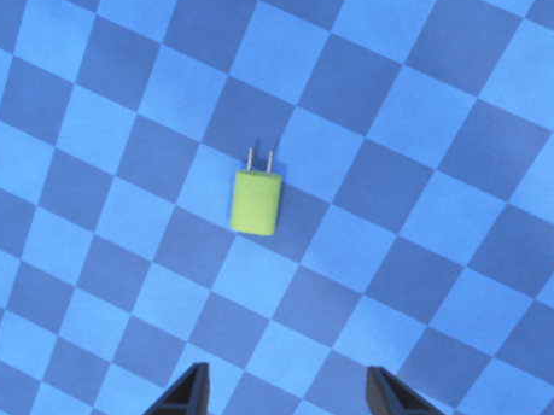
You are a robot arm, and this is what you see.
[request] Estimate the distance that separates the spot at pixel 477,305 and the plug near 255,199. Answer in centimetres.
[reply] Around 16 centimetres.
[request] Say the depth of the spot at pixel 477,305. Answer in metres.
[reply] Around 0.33 metres.
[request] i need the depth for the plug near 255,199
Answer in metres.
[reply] Around 0.31 metres.
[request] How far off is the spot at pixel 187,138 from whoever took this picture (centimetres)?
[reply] Around 32 centimetres.
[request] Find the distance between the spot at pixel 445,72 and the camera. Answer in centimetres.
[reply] Around 30 centimetres.
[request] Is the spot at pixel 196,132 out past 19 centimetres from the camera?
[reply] Yes.
